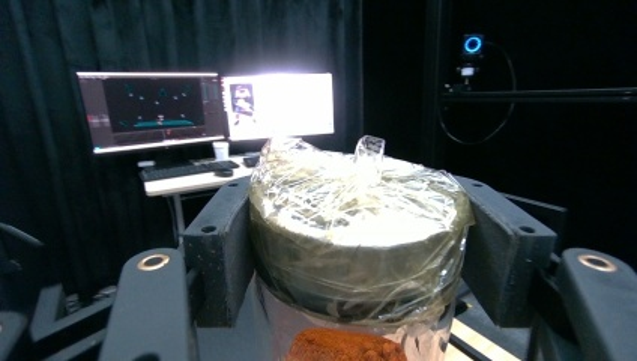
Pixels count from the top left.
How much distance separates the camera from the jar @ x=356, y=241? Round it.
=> 7 centimetres.
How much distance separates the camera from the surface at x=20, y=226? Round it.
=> 156 centimetres.
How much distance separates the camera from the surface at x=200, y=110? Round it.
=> 190 centimetres.
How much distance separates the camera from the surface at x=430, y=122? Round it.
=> 139 centimetres.
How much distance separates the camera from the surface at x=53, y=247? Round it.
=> 177 centimetres.
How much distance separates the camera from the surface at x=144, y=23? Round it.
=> 185 centimetres.
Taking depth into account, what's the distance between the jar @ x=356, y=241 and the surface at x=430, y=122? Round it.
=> 143 centimetres.
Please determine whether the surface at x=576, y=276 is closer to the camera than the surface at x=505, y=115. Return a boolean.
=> True
